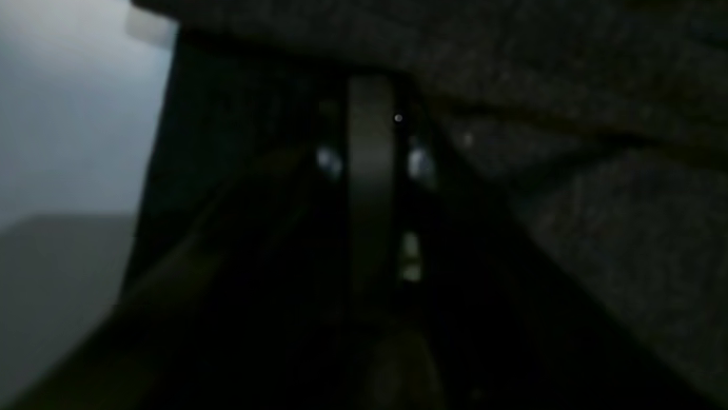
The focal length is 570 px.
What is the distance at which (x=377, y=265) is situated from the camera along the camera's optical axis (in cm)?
9.9

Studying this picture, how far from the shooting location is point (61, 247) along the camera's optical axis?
0.349 feet

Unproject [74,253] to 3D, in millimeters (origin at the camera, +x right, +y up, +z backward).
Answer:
(-54, -9, -107)

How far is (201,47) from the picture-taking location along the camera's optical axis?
10.3 centimetres

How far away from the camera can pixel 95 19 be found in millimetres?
102

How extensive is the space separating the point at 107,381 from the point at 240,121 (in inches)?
2.28

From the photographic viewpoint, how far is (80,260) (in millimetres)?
107

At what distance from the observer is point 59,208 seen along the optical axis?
0.347 feet

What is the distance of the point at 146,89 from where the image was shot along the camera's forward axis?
0.340ft

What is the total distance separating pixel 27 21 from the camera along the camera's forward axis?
101 millimetres

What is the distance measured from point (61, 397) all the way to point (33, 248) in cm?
6.1

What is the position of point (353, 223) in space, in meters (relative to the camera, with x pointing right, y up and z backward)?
(-0.002, -0.003, -0.098)

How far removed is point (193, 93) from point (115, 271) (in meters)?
0.036

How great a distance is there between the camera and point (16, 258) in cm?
10.6

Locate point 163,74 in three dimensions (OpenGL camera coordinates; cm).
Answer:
(-3.7, 2.4, -10.3)
